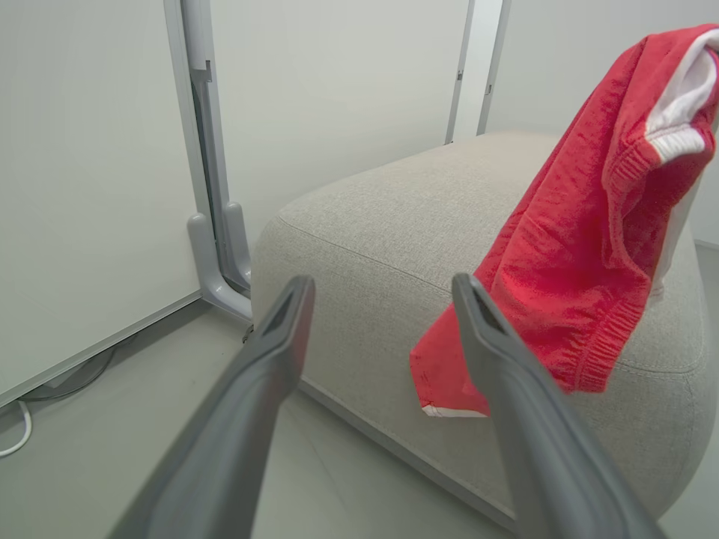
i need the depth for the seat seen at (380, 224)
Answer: 44.6 centimetres
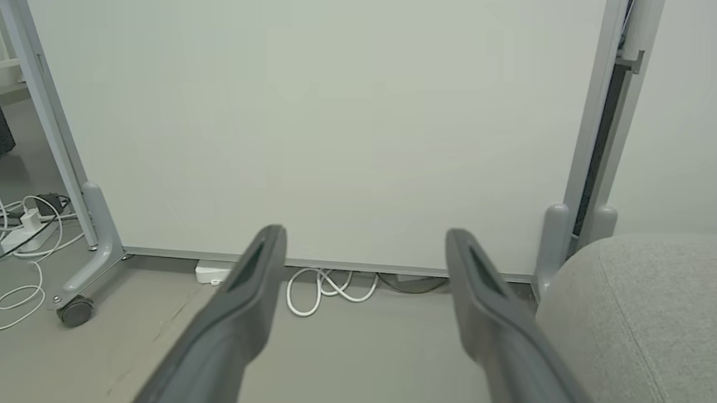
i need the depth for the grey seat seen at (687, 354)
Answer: 27.8 centimetres
